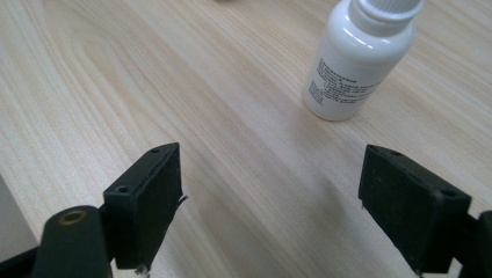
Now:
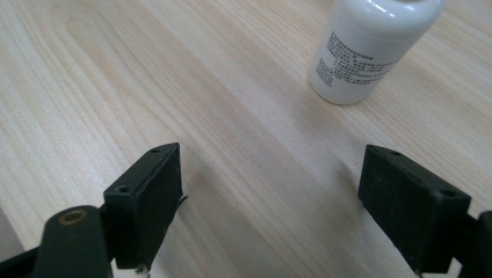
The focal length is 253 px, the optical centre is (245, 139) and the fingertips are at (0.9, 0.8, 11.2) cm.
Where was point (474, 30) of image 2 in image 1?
[452, 54]
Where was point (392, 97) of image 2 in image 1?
[379, 114]
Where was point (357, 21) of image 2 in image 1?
[341, 51]
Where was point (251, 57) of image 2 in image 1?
[250, 77]
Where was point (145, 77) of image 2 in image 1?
[154, 94]
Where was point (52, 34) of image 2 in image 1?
[72, 56]
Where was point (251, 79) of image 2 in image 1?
[250, 97]
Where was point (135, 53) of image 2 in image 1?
[145, 73]
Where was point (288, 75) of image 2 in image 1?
[284, 94]
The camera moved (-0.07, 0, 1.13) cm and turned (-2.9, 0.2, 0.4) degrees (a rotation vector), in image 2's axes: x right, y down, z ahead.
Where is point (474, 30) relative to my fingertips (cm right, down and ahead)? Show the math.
In image 1: (452, 54)
Lens distortion: small
Corrected for the turn = (452, 54) rotated by (2.9, -0.2, -0.4) degrees = (454, 38)
Parallax in x = 454 - 474 = -20 px
Pixels from centre = 454 - 245 = 209 px
Depth = (focal length * move right - pixels from centre * move ahead) / parallax = (253 * (-0.07) - 209 * 1.13) / (-20) = (-17.71 - 236.17) / (-20) = -253.88 / (-20) = 12.7 cm
Right of the camera = (x - centre x) * depth / focal length = (474 - 245) * 12.7 / 253 = 11.5 cm
Down from the camera = (y - centre y) * depth / focal length = (30 - 139) * 12.7 / 253 = -5.5 cm
From the fingertips = (right, down, depth) - fingertips = (11.5, -5.5, 12.7) - (0.9, 0.8, 11.2) = (10.6, -6.3, 1.5) cm
Between the fingers? no
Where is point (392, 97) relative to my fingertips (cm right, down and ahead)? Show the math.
In image 1: (379, 114)
Lens distortion: small, but the parallax is too slight for a reliable depth
Estimated depth: about 12.0 cm
Right of the camera = (x - centre x) * depth / focal length = (392 - 245) * 12.0 / 253 = 7.0 cm
Down from the camera = (y - centre y) * depth / focal length = (97 - 139) * 12.0 / 253 = -2.0 cm
From the fingertips = (right, down, depth) - fingertips = (7.0, -2.0, 12.0) - (0.9, 0.8, 11.2) = (6.1, -2.8, 0.8) cm
Between the fingers? no
